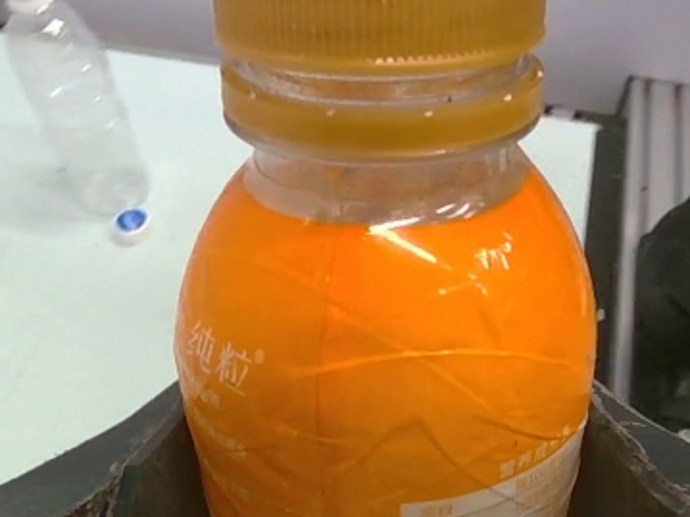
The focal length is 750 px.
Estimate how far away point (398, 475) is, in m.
0.091
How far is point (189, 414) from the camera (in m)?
0.106
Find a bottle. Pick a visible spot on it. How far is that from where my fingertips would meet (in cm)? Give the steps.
Where the fingertips would meet: pixel (391, 381), depth ≈ 14.9 cm
Bottle: pixel (387, 335), depth ≈ 8.6 cm
Forward = object depth - fingertip depth = 8.6 - 14.9 = -6.3 cm
Right of the fingertips ≈ 0.0 cm
Down from the fingertips ≈ -1.3 cm
Straight-line distance = √(forward² + right² + down²) = √((-6.3)² + 0.0² + (-1.3)²) = 6.4 cm
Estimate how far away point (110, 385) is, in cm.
53.9
